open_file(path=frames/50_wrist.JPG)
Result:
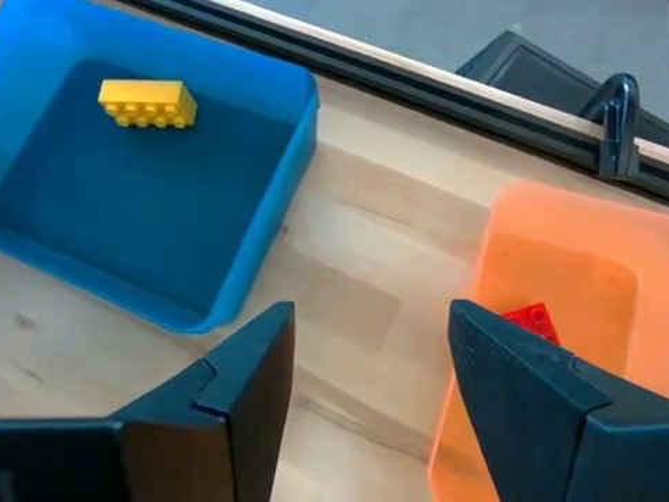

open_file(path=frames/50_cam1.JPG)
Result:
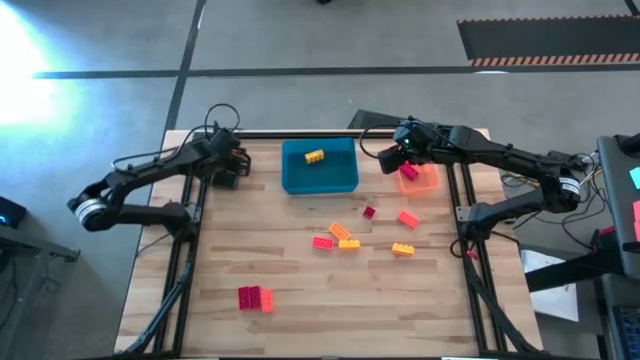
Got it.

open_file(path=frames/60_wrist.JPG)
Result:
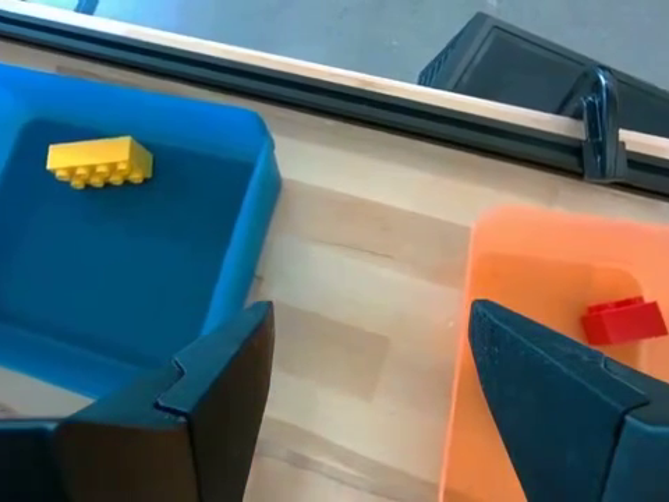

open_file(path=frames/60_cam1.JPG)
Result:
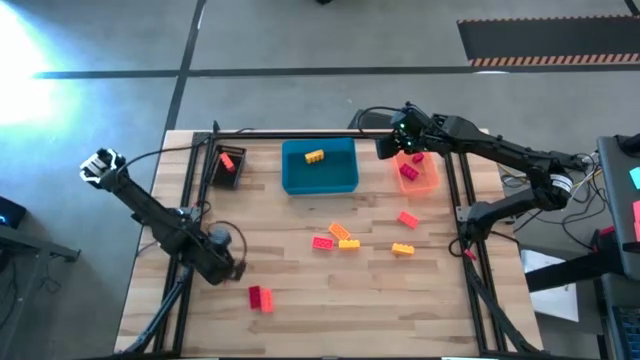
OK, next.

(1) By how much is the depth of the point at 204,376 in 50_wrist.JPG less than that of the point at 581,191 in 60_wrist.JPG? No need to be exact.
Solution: 231 mm.
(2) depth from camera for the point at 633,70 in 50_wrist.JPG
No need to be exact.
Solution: 1252 mm.
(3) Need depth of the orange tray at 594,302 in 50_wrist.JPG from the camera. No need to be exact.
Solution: 306 mm.
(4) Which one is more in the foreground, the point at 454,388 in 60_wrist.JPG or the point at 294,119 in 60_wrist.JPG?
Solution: The point at 454,388 in 60_wrist.JPG.
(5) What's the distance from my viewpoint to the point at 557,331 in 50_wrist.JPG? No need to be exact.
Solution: 303 mm.
